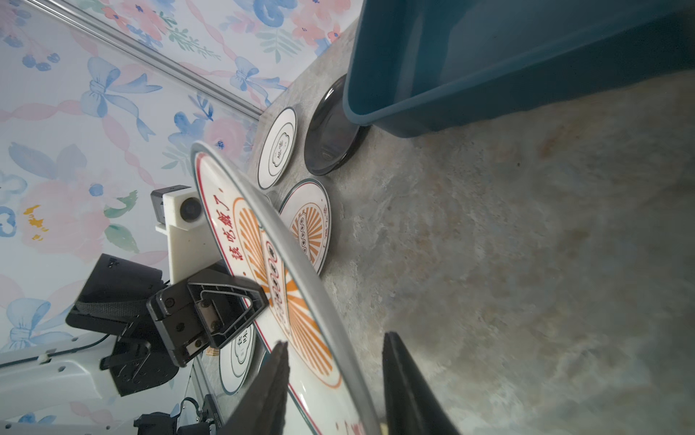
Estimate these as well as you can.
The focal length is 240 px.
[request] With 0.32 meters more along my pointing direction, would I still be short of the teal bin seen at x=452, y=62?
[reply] no
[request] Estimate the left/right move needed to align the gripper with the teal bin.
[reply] right: 0.116 meters
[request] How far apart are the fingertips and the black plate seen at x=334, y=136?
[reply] 0.341 meters
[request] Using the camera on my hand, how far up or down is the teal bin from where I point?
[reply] up: 0.108 meters
